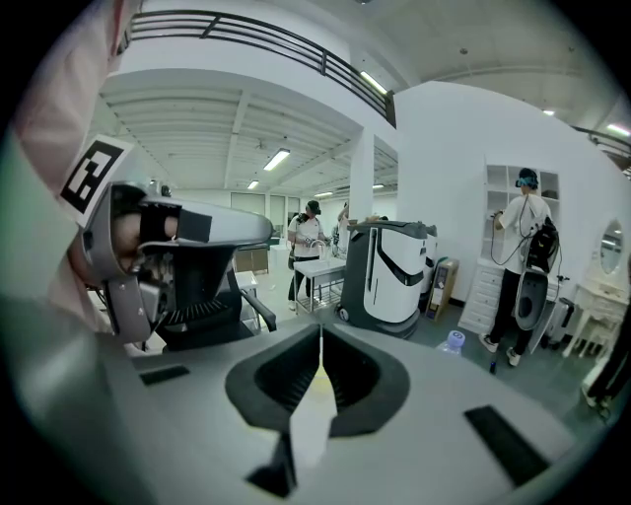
Question: Find a white-and-black machine and give the pixel. Answer NOT_FOUND if you can't see it.
Answer: [385, 272]

Question: How far is the spot at [249, 149] from me, looking through this camera? [centimeters] Round it. Say it as you would aloud.
Answer: two hundred fifty-one centimetres

